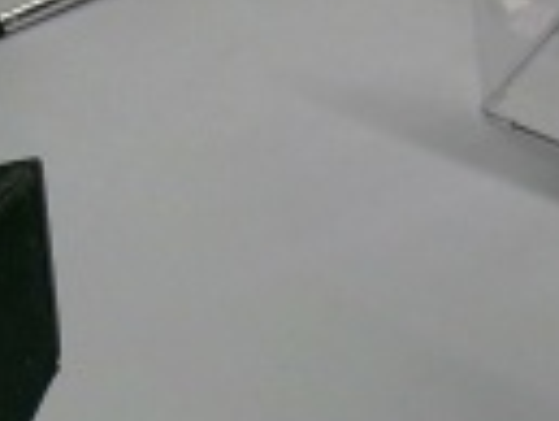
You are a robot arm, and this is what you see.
relative depth the spot at pixel <383, 88> wrt the spot at pixel <244, 279>: 3.9 cm
relative depth the spot at pixel <413, 88> wrt the spot at pixel <361, 249>: 3.8 cm
relative depth the spot at pixel <171, 197> wrt the spot at pixel <244, 371>: 4.4 cm
